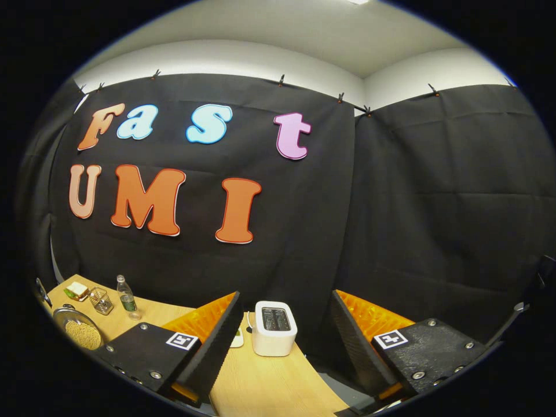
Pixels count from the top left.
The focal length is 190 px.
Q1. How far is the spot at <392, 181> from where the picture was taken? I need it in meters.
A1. 0.715 meters

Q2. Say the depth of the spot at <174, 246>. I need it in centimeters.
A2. 66.5 centimeters

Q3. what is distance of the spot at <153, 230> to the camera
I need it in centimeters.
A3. 63.1 centimeters

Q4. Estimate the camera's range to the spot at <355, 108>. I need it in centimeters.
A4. 101.4 centimeters

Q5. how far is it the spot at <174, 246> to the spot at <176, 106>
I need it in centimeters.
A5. 72.4 centimeters

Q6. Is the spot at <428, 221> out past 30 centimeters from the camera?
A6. yes

